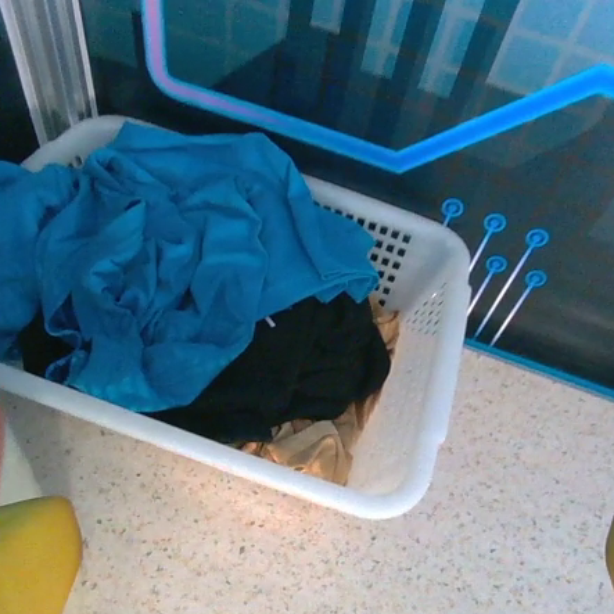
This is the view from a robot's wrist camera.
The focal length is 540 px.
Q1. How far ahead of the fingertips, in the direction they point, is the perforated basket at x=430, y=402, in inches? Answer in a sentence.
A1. The fingertips would draw level with the perforated basket at x=430, y=402 after a forward move of 8.8 inches.

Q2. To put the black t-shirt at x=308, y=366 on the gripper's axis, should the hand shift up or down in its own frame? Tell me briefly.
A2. It's down in the gripper's frame.

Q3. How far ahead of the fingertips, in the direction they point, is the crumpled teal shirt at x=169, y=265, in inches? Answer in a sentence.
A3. The fingertips would draw level with the crumpled teal shirt at x=169, y=265 after a forward move of 11.7 inches.

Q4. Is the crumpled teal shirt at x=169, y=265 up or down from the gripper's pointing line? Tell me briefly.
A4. Shift down.

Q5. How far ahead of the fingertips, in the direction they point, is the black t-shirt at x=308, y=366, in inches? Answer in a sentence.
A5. The fingertips would draw level with the black t-shirt at x=308, y=366 after a forward move of 10.8 inches.

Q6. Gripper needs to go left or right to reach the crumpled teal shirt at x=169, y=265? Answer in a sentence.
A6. To center on the crumpled teal shirt at x=169, y=265, the arm must translate left.

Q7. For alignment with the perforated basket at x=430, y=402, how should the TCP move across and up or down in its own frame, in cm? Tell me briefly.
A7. You'd move 5.7 centimetres to the right and 12.6 centimetres down.

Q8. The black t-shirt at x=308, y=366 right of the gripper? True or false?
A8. False

